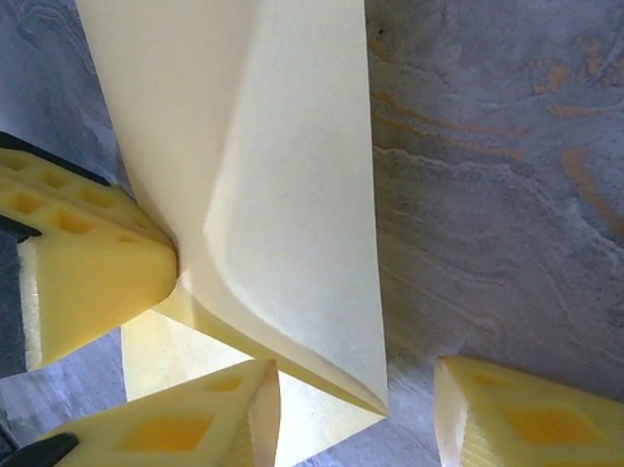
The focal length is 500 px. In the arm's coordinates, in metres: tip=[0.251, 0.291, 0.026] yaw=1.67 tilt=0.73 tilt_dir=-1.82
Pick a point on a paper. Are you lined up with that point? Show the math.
Paper: pixel (262, 116)
Going straight down, the gripper lands at: (383, 362)
Error right in the picture ≈ -0.028 m
Error up in the picture ≈ 0.048 m
Picture right, in the arm's axes = (cos(yaw), sin(yaw)) = (cos(1.67), sin(1.67)) = (-0.099, 0.995)
Picture up, in the arm's axes = (-sin(yaw), cos(yaw)) = (-0.995, -0.099)
Move = error right × picture right + error up × picture up = -0.028 × (-0.099, 0.995) + 0.048 × (-0.995, -0.099) = (-0.045, -0.033) m
Target = tip + move = (0.251, 0.291) + (-0.045, -0.033) = (0.206, 0.258) m
Length of the move = √((-0.045)² + (-0.033)²) = 0.056 m
Lined up (within 0.02 m)? 0.056 ≥ 0.02, so no
